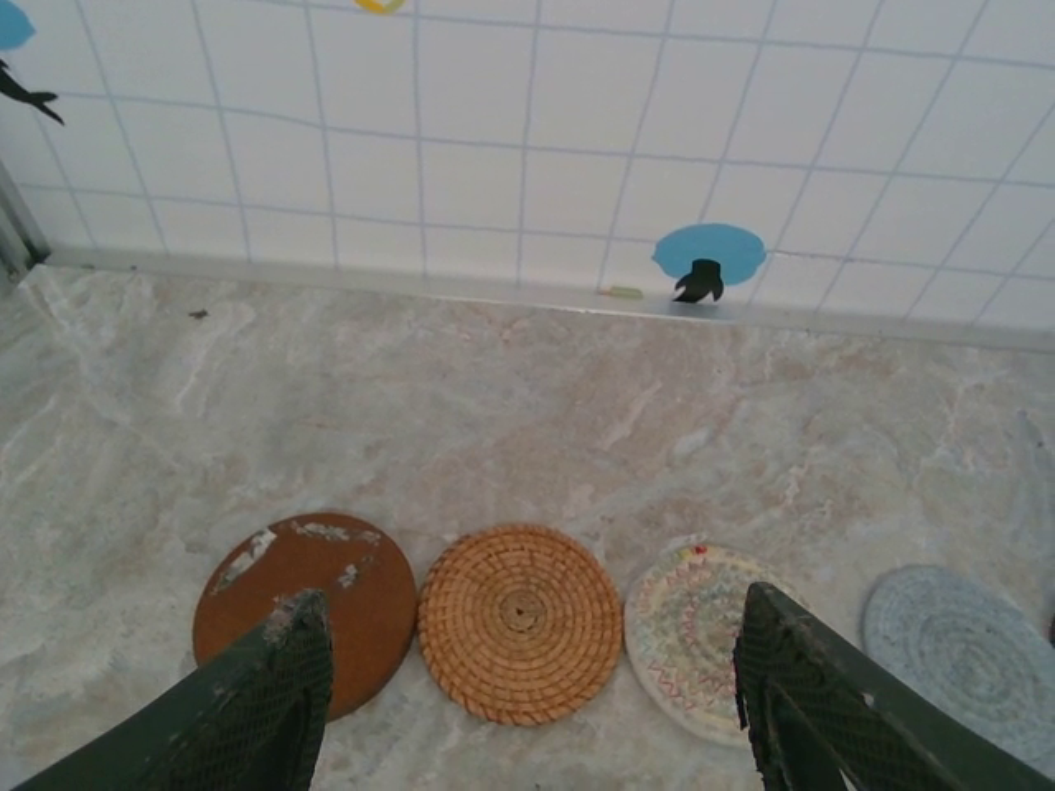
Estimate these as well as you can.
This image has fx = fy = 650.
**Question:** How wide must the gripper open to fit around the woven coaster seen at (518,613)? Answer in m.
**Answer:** ~0.104 metres.

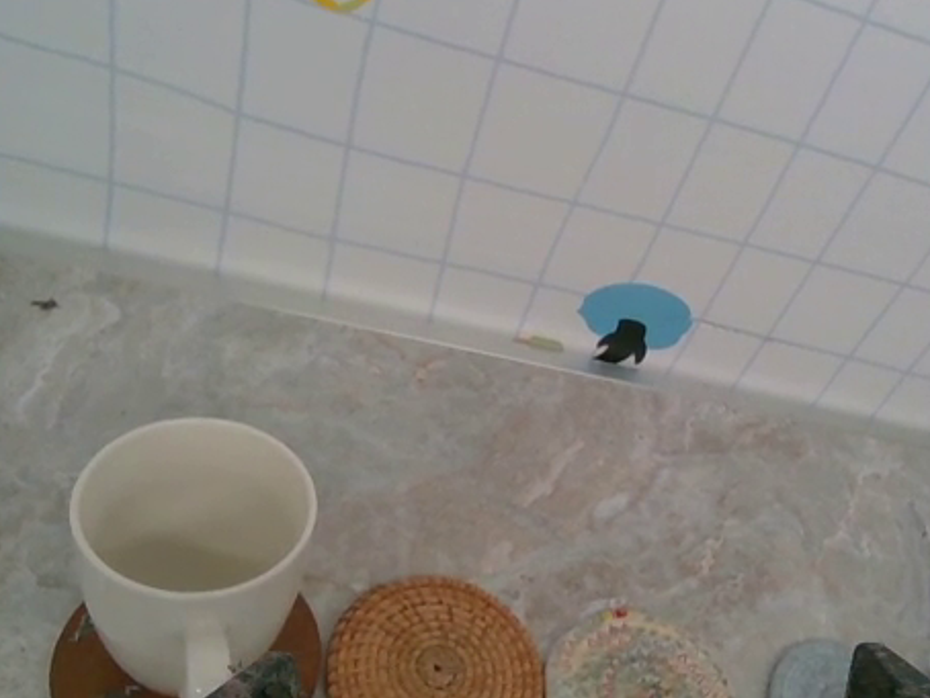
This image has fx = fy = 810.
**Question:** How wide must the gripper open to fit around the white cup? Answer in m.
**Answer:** ~0.084 metres.

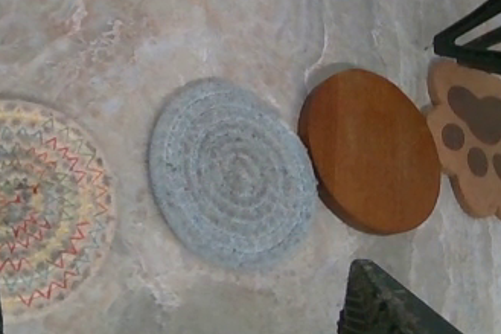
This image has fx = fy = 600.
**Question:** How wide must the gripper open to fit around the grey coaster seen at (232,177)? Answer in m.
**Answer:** ~0.106 metres.

